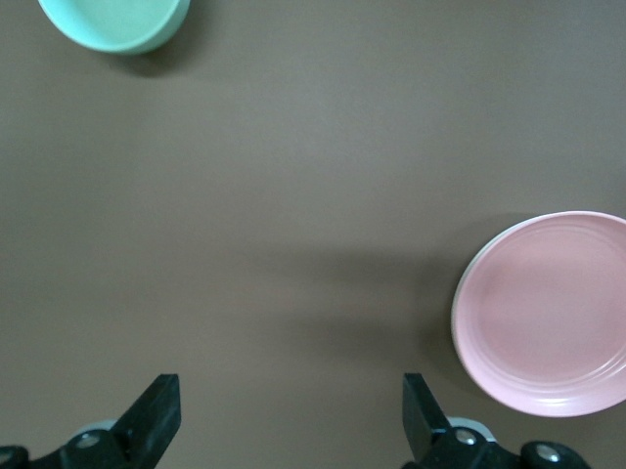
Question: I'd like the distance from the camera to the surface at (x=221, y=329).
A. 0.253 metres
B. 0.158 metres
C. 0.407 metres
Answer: C

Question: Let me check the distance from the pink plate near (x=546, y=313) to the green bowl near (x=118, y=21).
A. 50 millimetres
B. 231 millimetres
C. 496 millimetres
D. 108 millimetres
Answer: C

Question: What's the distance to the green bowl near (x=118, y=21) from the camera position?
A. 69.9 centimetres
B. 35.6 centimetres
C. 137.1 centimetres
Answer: B

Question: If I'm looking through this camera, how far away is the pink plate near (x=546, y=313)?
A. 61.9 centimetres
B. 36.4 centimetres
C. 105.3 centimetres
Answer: B

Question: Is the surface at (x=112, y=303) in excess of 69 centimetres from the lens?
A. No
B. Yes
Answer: A

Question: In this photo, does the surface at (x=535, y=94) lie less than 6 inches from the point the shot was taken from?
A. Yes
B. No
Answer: B

